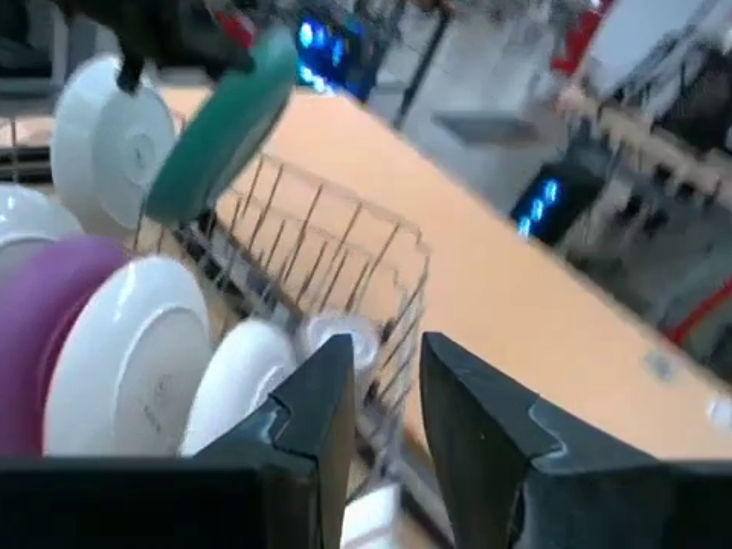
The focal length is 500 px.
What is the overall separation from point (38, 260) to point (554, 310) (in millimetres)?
926

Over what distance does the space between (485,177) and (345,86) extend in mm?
1132

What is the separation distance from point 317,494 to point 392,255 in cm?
88.0

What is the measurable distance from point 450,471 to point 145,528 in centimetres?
6.9

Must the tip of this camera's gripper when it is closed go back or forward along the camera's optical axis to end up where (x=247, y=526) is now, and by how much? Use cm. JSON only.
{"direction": "back", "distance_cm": 7.5}

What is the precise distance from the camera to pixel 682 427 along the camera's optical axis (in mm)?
898

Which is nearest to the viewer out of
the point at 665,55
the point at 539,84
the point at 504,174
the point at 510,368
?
the point at 510,368

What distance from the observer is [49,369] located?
1.046 ft

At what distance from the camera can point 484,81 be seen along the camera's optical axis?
525.6 centimetres

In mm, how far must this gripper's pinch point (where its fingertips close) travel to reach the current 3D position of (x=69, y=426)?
285

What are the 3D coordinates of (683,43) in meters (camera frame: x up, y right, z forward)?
(1.203, 1.651, 2.646)

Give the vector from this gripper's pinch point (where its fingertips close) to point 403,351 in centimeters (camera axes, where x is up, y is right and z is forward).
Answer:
(-9.7, 5.0, 63.3)

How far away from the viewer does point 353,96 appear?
3.28 m

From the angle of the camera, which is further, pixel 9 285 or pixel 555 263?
pixel 555 263

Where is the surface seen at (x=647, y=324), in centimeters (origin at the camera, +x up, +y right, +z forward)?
(-28.3, 160.0, 290.2)

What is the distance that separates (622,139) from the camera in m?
2.88

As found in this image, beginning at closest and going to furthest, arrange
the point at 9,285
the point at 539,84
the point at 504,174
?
the point at 9,285 < the point at 504,174 < the point at 539,84

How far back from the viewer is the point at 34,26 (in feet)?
6.99

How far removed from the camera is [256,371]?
0.38m

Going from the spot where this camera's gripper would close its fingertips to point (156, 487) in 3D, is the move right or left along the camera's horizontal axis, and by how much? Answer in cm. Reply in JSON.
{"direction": "left", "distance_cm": 1.8}

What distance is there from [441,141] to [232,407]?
3498mm

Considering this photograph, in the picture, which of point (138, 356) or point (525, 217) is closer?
point (138, 356)

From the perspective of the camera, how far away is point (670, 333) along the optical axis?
2.84m

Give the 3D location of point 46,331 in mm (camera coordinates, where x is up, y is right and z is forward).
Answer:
(-39, -217, 321)

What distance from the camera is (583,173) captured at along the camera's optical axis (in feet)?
9.03

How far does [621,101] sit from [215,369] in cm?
327.8

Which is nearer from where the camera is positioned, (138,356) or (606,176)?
(138,356)
